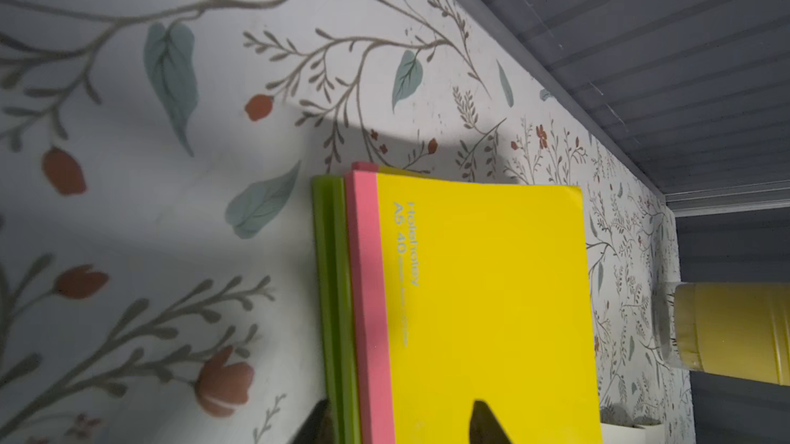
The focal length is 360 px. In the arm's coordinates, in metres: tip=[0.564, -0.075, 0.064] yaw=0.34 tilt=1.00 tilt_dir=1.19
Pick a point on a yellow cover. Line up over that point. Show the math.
Yellow cover: at (484, 249)
Going straight down, the gripper lands at: (338, 401)
Offset right in the picture ≈ 0.060 m
Offset up in the picture ≈ 0.049 m
Picture right, in the arm's axes = (cos(yaw), sin(yaw)) = (cos(0.34), sin(0.34)) = (0.943, 0.333)
Picture up, in the arm's axes = (-sin(yaw), cos(yaw)) = (-0.333, 0.943)
Move = offset right * picture right + offset up * picture up = 0.060 * (0.943, 0.333) + 0.049 * (-0.333, 0.943) = (0.040, 0.066) m
New position = tip + move = (0.564, -0.075) + (0.040, 0.066) = (0.604, -0.009) m
Distance to move = sqrt(0.040^2 + 0.066^2) = 0.077 m
Lined up before moving (within 0.02 m)? 0.077 >= 0.02, so no
